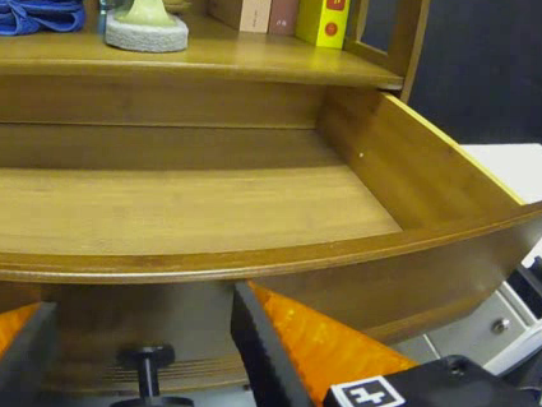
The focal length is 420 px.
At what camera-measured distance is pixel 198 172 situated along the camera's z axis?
0.411 m

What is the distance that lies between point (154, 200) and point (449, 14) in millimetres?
1060

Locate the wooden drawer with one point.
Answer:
(123, 263)

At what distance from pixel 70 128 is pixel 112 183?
0.122 metres

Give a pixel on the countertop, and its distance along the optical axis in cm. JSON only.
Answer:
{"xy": [123, 55], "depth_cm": 30.5}

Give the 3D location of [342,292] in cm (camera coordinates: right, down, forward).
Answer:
(3.4, 4.6, 18.5)

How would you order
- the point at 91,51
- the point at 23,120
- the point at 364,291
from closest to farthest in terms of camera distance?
1. the point at 364,291
2. the point at 91,51
3. the point at 23,120

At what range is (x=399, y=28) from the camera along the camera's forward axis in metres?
0.394

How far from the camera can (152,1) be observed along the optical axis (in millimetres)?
321

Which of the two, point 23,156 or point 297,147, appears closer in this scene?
point 23,156

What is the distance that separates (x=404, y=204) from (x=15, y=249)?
35.0 centimetres

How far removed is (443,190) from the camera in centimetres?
35.4

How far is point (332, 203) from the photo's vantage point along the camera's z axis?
1.383 ft

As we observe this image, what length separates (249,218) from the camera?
1.218 ft

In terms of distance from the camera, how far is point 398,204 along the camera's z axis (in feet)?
1.360

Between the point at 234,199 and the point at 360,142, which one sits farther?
the point at 360,142

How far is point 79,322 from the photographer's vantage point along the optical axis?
0.141 m

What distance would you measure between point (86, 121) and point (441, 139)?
37.3cm

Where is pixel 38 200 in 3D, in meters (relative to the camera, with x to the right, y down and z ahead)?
(-0.193, 0.003, 0.314)
